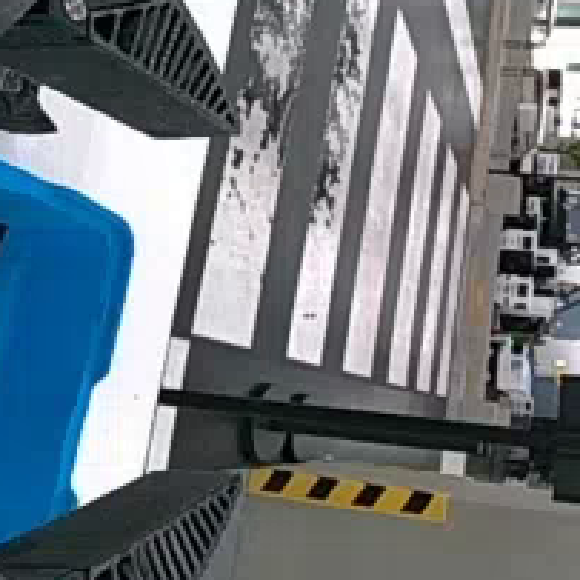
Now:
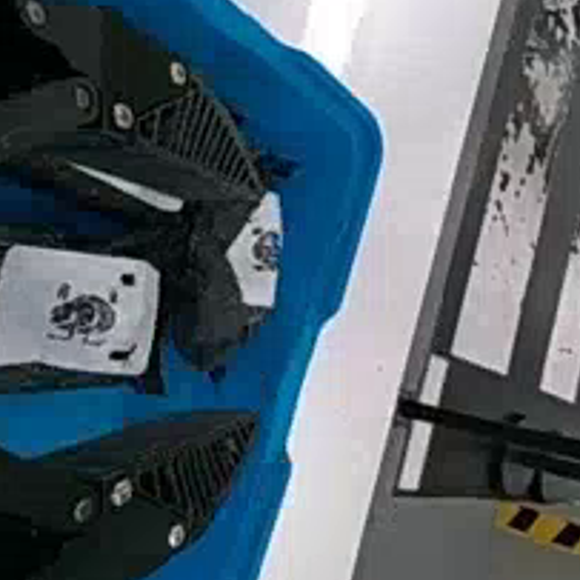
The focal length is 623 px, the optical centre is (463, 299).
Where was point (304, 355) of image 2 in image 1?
[81, 410]
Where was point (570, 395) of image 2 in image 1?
[315, 358]
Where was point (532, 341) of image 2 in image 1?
[275, 312]
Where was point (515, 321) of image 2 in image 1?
[257, 295]
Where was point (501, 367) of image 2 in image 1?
[244, 340]
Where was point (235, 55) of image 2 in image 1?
[4, 194]
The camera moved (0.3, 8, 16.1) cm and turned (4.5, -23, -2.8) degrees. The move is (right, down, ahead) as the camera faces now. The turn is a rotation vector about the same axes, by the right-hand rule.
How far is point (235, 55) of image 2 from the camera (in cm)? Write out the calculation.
Same point in image 1: (4, 194)
Lens distortion: too large to triangulate
Estimated depth: about 30.5 cm
